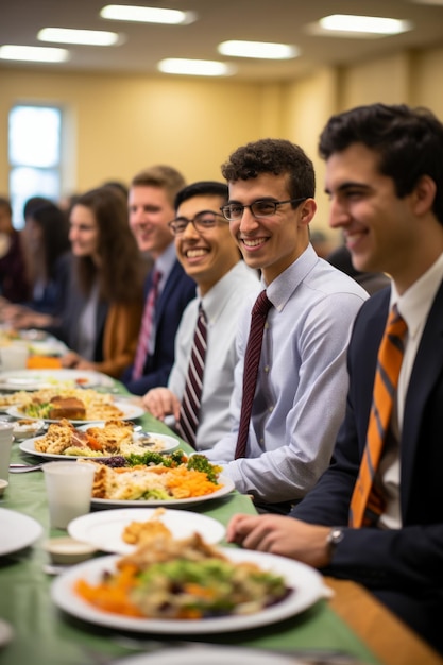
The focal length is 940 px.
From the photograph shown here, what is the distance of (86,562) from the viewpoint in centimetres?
134

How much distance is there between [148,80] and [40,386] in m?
10.8

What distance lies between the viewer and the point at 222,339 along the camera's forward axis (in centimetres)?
320

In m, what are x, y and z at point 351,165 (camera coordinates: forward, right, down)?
(1.70, 0.23, -0.30)

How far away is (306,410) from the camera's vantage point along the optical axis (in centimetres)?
232

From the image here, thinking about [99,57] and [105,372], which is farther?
[99,57]

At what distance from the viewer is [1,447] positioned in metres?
1.90

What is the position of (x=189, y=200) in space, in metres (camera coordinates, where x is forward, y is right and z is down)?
(3.47, -0.12, -0.49)

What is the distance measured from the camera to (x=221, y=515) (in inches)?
69.4

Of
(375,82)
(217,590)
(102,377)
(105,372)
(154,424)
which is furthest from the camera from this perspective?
(375,82)

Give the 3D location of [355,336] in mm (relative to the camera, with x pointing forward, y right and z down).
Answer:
(1917, 273, 8)

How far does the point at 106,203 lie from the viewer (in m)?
5.30

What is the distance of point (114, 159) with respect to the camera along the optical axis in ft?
43.5

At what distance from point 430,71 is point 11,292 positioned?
539 centimetres

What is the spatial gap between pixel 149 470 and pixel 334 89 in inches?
424

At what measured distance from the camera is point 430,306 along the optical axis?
1688 millimetres

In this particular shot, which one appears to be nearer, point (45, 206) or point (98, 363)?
point (98, 363)

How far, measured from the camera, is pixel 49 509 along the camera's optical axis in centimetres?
164

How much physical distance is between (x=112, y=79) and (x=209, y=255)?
10.5 meters

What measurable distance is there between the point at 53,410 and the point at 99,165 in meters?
10.9

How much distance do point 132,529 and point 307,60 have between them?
10861 mm

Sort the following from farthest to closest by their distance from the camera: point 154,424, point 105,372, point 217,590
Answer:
point 105,372 > point 154,424 > point 217,590

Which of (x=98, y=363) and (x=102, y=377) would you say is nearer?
(x=102, y=377)
